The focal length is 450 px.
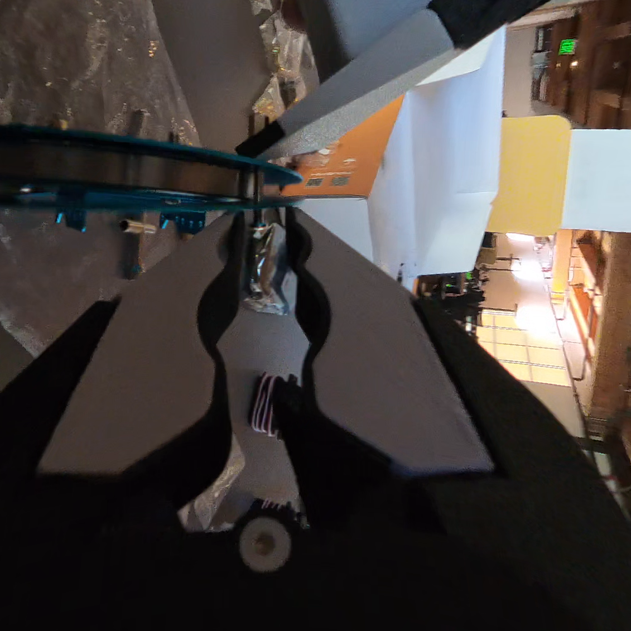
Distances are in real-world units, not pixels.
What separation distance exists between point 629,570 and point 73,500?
6.9cm

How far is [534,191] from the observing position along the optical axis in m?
1.290

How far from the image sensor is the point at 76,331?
0.084 meters

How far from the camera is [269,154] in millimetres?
133

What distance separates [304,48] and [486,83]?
1.659 feet

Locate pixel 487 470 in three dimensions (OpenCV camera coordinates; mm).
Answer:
(23, 21, 69)

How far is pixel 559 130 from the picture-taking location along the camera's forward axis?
3.891 feet

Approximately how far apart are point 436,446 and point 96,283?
19.9 centimetres

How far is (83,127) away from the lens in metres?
0.196

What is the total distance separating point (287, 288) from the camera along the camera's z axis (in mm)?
398

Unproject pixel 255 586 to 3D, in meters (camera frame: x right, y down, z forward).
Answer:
(-0.007, 0.029, 0.054)

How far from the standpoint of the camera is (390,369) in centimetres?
8.2

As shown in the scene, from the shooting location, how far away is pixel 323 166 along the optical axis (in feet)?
1.412

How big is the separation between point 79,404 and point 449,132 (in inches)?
34.85

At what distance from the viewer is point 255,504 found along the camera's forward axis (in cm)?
42.4

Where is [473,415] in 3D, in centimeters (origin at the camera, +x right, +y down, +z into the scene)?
(2.4, 1.5, 7.6)
